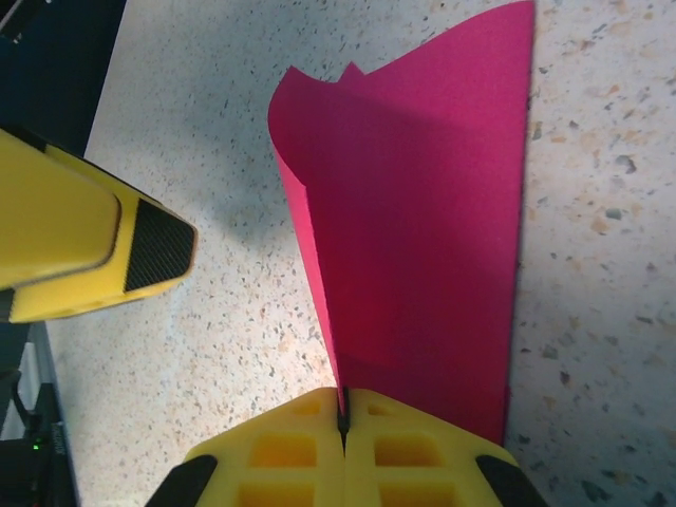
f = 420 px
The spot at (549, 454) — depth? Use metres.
0.085 m.
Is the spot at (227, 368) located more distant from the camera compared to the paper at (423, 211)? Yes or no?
Yes.
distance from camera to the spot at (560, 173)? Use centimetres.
9.4 cm.
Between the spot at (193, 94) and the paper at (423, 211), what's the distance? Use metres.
0.222 m.
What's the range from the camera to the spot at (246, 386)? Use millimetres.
171 mm.
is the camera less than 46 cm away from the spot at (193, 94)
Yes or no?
Yes.
